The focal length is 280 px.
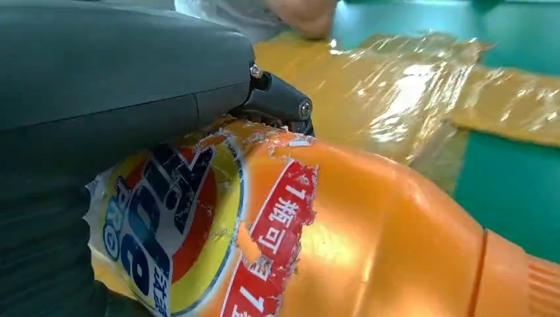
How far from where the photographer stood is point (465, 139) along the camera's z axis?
24.2 cm

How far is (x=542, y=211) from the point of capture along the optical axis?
0.599 feet

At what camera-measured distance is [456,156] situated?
229mm
